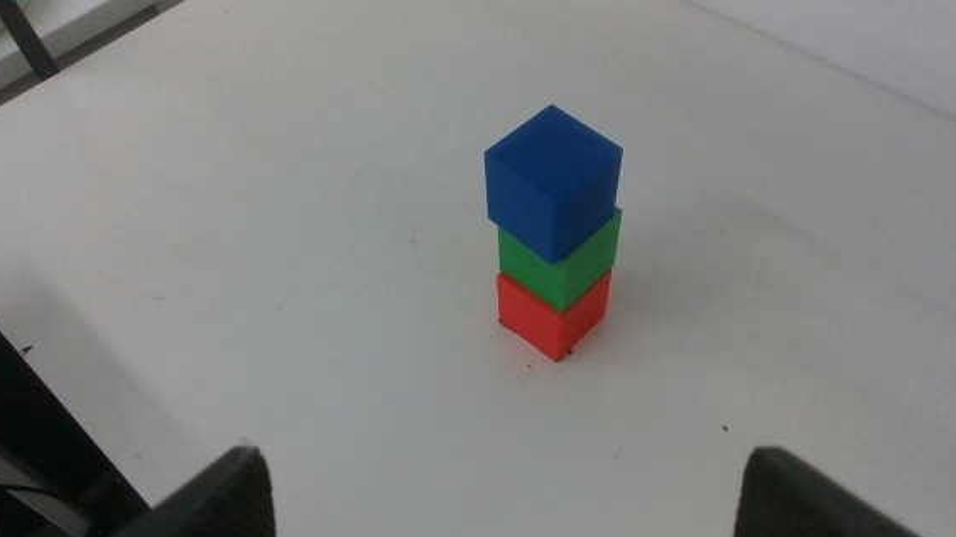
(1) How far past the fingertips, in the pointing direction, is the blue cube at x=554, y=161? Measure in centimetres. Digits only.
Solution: 27.4
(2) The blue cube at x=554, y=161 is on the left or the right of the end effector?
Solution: right
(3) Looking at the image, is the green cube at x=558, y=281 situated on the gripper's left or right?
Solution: right
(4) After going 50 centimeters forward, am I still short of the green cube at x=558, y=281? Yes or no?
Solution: No
